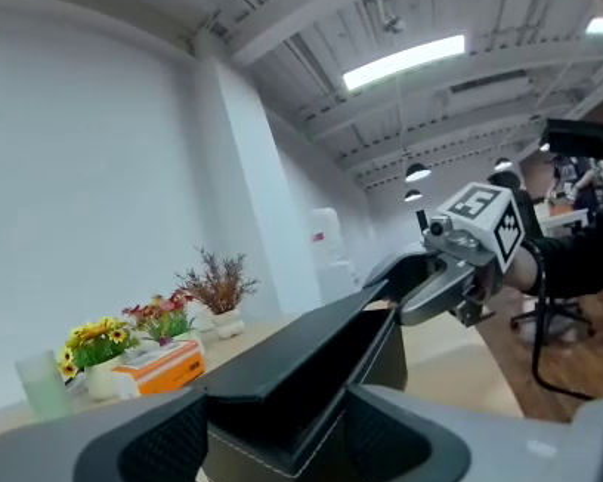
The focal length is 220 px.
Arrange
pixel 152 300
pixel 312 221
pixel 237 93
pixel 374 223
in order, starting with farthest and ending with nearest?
pixel 374 223 > pixel 312 221 > pixel 237 93 > pixel 152 300

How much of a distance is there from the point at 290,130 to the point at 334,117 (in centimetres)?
80.3

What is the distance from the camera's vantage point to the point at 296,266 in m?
1.445

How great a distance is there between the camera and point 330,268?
67.94 inches

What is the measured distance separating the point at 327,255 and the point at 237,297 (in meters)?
1.183

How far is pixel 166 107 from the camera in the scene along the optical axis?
114.1 cm

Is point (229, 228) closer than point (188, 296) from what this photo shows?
No

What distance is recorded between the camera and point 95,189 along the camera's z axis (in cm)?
70.3

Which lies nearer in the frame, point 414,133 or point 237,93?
point 237,93

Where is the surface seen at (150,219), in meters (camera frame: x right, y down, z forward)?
(-0.691, -0.123, 0.906)

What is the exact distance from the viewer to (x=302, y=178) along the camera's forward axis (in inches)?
104.87

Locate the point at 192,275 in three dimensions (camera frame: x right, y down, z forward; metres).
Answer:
(-0.345, 0.103, 0.651)

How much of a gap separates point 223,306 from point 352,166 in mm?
4468

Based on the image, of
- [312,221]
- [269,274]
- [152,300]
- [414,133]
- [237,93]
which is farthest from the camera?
[414,133]

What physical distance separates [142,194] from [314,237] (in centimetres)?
125.4

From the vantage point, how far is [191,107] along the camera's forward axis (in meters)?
1.340

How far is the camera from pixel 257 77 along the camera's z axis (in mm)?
2149

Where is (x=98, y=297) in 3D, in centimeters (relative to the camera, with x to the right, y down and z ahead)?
(-75.5, 18.2, 61.7)

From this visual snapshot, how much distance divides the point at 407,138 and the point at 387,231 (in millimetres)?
2044

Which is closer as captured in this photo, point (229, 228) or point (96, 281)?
point (96, 281)

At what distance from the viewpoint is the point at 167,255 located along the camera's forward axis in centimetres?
93.9

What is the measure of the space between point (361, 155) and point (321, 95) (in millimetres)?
1961

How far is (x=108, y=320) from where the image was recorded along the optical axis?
371 millimetres
